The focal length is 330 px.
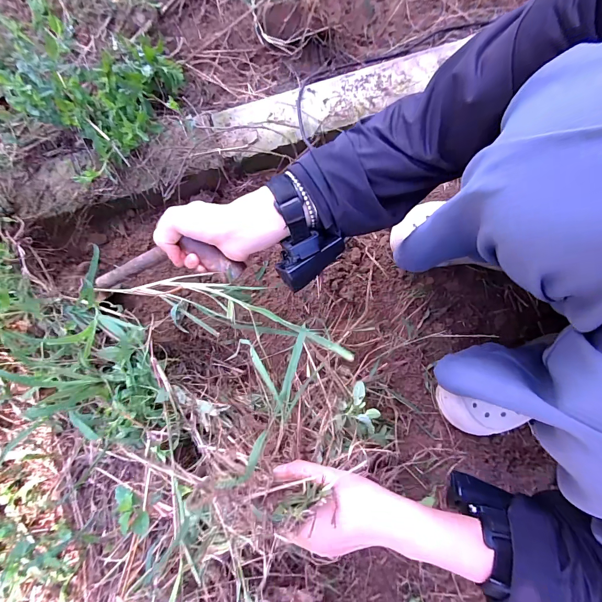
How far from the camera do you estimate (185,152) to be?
1.541ft

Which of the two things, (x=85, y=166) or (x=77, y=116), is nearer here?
(x=77, y=116)

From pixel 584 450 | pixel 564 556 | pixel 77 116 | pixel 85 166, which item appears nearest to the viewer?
pixel 584 450

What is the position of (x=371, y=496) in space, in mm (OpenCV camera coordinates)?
(62, 171, 287)

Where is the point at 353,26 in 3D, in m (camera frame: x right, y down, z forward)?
(0.094, -0.493, 0.591)

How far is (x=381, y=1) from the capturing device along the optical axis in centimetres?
58.7

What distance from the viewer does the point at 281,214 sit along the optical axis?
12.17 inches

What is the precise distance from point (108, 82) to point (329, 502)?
1.768 feet

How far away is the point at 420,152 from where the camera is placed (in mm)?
292

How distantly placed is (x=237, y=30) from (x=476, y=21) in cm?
41.8

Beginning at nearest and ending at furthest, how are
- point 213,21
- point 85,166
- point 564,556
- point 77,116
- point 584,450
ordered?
point 584,450, point 564,556, point 77,116, point 85,166, point 213,21

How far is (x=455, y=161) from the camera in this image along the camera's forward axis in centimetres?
29.3

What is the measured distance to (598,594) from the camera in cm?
23.0

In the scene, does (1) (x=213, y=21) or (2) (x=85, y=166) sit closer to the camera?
(2) (x=85, y=166)

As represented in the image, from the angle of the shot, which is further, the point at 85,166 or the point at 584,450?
the point at 85,166

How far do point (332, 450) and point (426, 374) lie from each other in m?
0.237

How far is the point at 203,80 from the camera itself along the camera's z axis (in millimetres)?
544

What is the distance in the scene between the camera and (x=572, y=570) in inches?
9.48

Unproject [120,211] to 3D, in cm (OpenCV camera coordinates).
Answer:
(-27.4, -13.6, 49.9)

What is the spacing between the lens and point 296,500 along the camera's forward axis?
10.28 inches

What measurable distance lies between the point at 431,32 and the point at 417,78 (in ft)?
0.488

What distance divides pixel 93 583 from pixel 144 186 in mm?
535

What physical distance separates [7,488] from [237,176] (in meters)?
0.540
